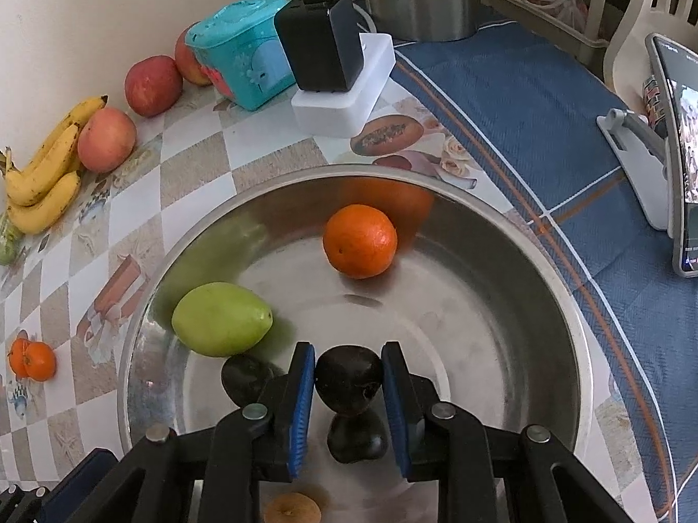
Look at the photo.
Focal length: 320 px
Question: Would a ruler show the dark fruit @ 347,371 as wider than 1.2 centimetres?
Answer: Yes

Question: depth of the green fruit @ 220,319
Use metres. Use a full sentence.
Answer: The green fruit @ 220,319 has a depth from the camera of 0.142 metres.

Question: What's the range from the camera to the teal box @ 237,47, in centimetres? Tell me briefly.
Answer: The depth of the teal box @ 237,47 is 18.9 centimetres.

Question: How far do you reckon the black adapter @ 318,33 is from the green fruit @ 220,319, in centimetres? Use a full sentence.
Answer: The distance from the black adapter @ 318,33 to the green fruit @ 220,319 is 16.7 centimetres.

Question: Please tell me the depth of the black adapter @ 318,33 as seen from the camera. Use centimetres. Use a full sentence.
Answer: The black adapter @ 318,33 lies at roughly 14.8 centimetres from the camera.

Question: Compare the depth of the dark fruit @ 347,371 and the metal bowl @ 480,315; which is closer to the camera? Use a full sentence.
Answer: Of the dark fruit @ 347,371 and the metal bowl @ 480,315, the one in front from the camera's view is the dark fruit.

